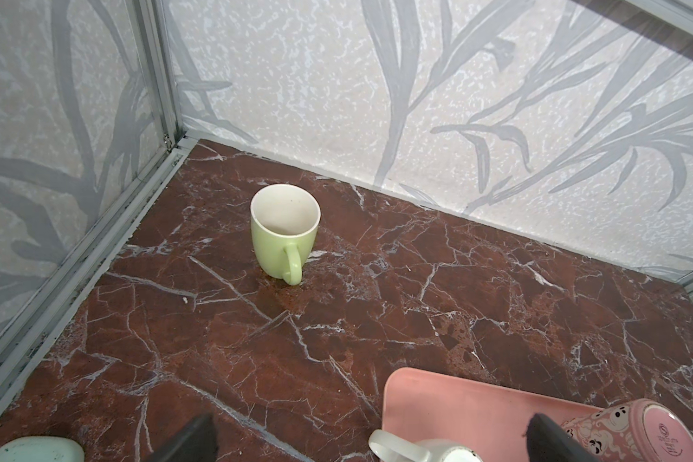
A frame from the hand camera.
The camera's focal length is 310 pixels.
How far ahead of the fingertips is the green mug, measured along the gripper's pointing direction? (in cm)
34.2 cm
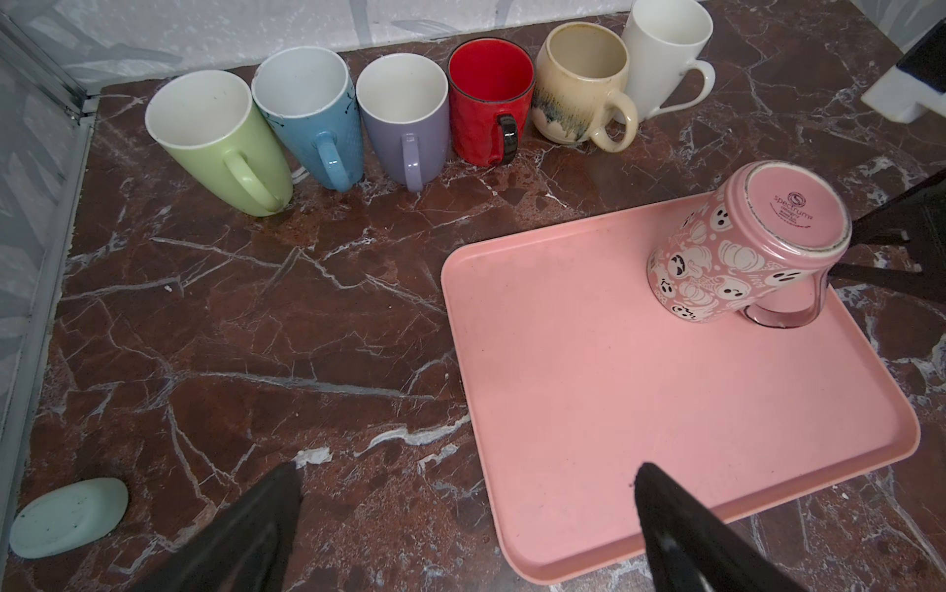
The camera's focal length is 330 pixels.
How far ahead of the fingertips is the green mug at (205, 122), measured along the gripper's pointing direction? (in cm)
27.7 cm
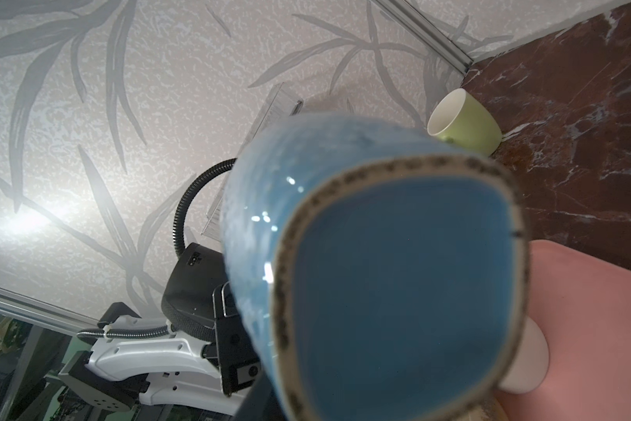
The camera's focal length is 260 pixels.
How far ahead of the fingertips is the pink tray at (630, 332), measured along the gripper's pointing direction? (in cm)
9.2 cm
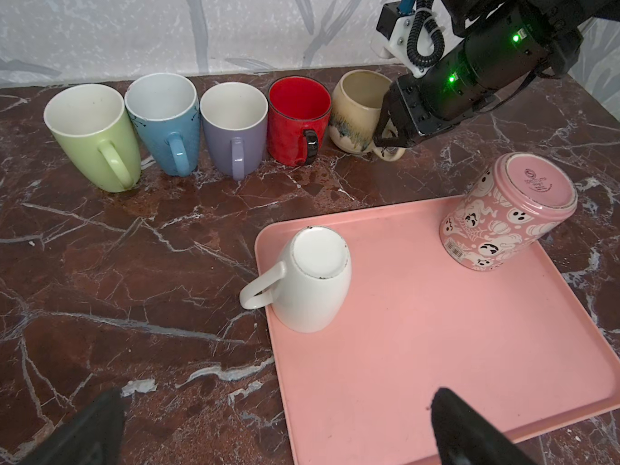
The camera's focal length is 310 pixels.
How far ahead of the fingertips is the ghost-print cup, measured along the gripper's pointing direction? (in cm)
22.4 cm
